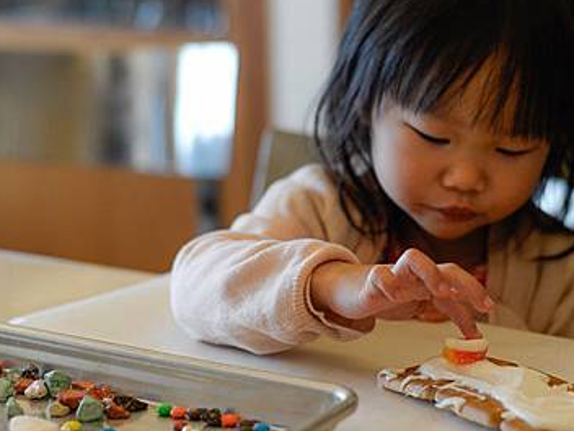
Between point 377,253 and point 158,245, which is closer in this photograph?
point 377,253

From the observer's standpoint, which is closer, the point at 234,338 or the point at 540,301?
the point at 234,338

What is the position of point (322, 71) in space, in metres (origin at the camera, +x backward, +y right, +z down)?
(-2.88, 0.08, -0.32)

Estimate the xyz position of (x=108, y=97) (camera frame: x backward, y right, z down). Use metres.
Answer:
(-1.78, -0.24, -0.16)

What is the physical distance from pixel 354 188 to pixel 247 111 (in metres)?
1.80

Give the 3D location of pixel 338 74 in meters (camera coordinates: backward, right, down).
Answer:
(-1.14, 0.05, -0.12)

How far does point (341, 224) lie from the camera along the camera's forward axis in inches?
46.6

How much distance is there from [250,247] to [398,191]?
0.49 ft

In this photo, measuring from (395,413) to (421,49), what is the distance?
0.34m

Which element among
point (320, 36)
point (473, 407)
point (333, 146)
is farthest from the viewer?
point (320, 36)

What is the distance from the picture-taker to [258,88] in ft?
9.70

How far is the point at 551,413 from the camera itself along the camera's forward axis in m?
0.75

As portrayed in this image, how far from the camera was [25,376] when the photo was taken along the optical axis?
83cm

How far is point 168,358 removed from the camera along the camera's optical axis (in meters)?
0.80

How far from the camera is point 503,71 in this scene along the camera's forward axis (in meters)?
1.02

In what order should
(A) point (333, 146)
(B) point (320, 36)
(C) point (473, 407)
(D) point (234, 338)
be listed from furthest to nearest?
(B) point (320, 36) → (A) point (333, 146) → (D) point (234, 338) → (C) point (473, 407)

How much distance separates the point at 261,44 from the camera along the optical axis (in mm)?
2934

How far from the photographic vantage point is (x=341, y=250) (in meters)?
0.92

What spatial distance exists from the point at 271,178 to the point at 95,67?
0.53 meters

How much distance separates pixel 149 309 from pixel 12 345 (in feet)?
0.63

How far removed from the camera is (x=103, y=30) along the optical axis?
10.4 ft

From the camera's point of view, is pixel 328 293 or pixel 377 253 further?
pixel 377 253

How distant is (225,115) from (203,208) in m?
0.32
